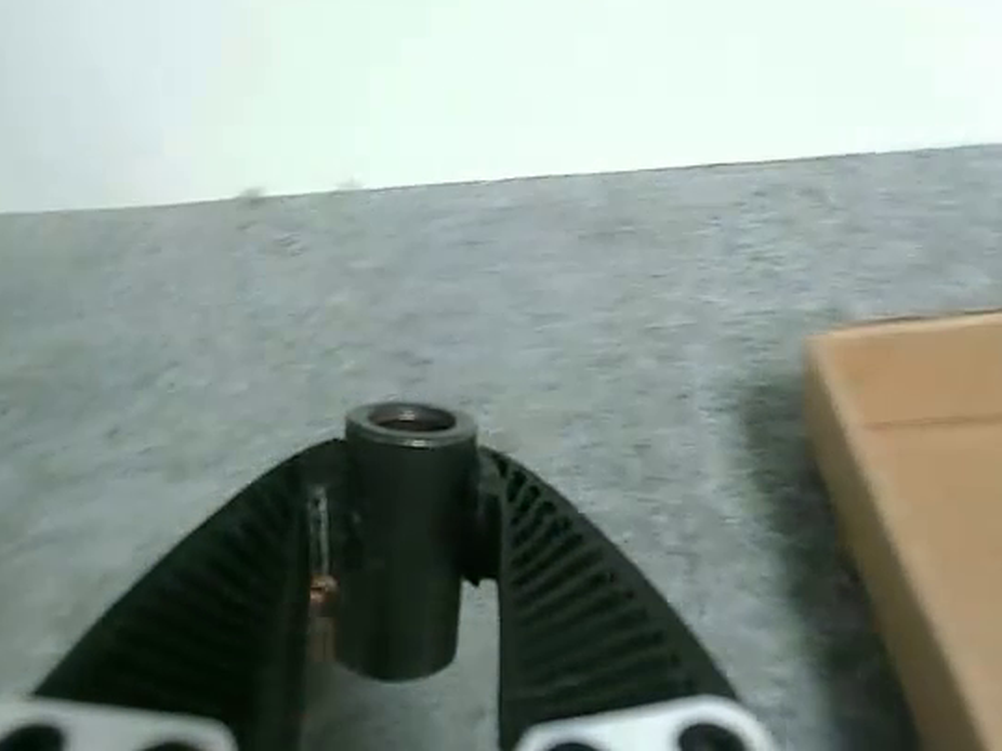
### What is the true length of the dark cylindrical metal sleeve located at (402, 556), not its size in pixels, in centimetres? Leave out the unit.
4

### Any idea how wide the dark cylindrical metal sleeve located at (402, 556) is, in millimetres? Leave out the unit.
15

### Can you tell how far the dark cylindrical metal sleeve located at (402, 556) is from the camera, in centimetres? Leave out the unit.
12

